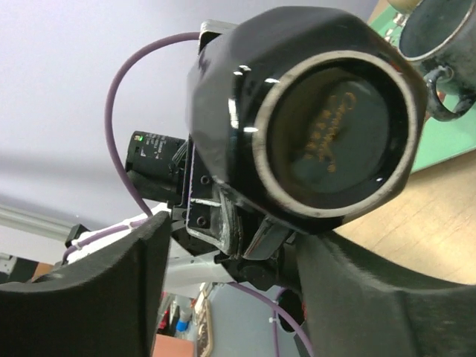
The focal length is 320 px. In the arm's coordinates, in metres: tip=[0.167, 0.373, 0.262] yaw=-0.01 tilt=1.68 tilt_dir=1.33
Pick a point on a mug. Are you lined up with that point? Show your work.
Mug: pixel (465, 44)
Going straight down, the gripper lands at: (274, 231)
Error right in the picture ≈ 0.117 m
Error up in the picture ≈ 0.174 m
Picture right, in the arm's axes = (cos(yaw), sin(yaw)) = (cos(-0.01), sin(-0.01)) = (1.000, -0.010)
Picture up, in the arm's axes = (-sin(yaw), cos(yaw)) = (0.010, 1.000)
Move = error right × picture right + error up × picture up = 0.117 × (1.000, -0.010) + 0.174 × (0.010, 1.000) = (0.119, 0.173) m
Goal = tip + move = (0.167, 0.373) + (0.119, 0.173) = (0.286, 0.546) m
Distance to move = √(0.119² + 0.173²) = 0.210 m
Lined up (within 0.02 m)? 0.210 ≥ 0.02, so no
